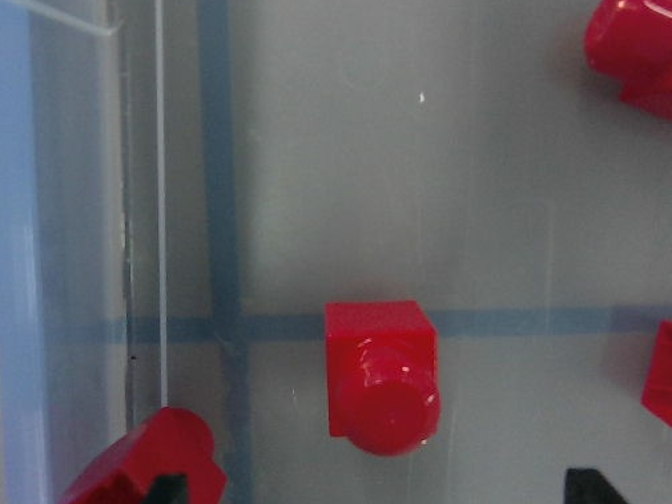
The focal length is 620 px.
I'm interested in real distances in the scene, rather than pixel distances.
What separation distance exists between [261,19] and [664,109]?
0.128m

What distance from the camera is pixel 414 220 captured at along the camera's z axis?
209 millimetres

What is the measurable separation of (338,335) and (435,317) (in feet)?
0.176

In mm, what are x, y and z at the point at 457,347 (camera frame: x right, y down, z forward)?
(42, 33, 216)

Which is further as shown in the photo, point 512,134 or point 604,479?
point 512,134

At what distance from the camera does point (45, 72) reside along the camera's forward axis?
0.625 ft

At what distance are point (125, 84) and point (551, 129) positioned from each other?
0.460 feet

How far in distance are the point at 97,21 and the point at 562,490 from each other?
22.6 centimetres

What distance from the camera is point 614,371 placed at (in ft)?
0.716

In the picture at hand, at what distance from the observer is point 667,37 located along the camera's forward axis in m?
0.171

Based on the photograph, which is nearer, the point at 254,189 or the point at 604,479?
the point at 604,479

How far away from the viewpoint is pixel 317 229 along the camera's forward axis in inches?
8.21

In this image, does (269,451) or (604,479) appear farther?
(269,451)

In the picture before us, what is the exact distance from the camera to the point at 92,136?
0.199 m

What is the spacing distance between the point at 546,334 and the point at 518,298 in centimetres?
1.6

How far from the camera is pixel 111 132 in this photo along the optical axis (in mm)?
202

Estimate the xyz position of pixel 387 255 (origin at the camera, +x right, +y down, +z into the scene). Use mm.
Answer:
(18, 1, 211)

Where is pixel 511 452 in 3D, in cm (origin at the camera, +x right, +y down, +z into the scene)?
(6.3, 7.2, 22.1)

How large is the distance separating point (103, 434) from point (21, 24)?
5.32 inches

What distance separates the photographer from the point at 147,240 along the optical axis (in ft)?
0.680

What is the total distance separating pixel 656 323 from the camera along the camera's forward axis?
0.216m
